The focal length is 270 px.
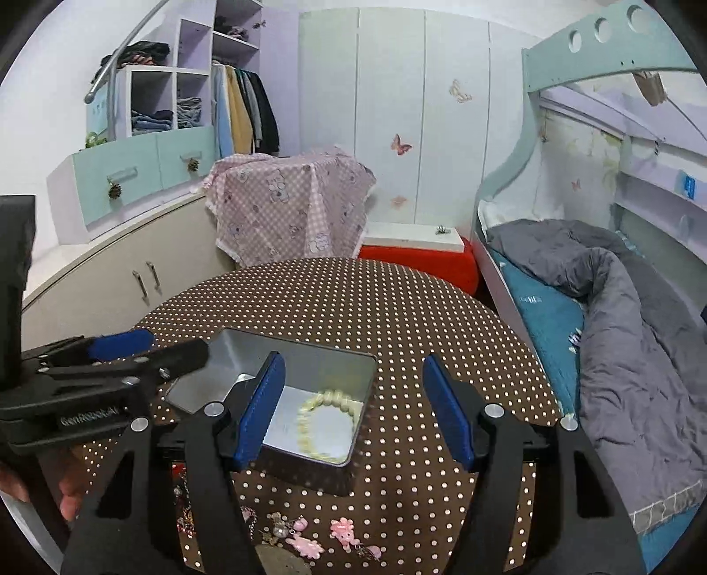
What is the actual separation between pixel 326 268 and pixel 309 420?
0.283 meters

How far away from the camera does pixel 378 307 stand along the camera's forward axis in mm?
360

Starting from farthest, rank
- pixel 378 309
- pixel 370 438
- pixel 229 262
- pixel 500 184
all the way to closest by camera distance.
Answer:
1. pixel 500 184
2. pixel 229 262
3. pixel 378 309
4. pixel 370 438

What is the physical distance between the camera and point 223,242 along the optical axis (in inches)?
40.74

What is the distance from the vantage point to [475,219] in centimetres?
148.4

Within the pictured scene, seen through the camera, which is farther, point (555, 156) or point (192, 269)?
point (555, 156)

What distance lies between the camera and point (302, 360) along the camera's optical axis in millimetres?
217

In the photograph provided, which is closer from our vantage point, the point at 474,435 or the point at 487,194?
the point at 474,435

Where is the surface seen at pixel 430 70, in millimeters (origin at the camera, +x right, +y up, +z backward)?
(441, 1223, -1122)

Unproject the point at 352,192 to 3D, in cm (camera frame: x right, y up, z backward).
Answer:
(0.2, 46.9, -128.3)

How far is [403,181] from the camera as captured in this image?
1.507 meters

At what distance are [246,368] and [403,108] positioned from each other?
61.26 inches

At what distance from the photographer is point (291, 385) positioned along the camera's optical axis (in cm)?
24.3

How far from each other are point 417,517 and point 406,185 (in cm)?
160.2

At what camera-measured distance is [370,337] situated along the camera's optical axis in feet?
1.019

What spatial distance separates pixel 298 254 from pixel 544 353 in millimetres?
911

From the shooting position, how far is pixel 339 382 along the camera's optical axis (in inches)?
8.67

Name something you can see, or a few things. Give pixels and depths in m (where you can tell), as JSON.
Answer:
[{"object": "pink checked cloth", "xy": [287, 207], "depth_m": 0.964}, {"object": "grey metal box", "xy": [358, 367], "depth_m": 0.205}, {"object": "grey quilt", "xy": [619, 319]}, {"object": "cream bead bracelet", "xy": [324, 424]}]
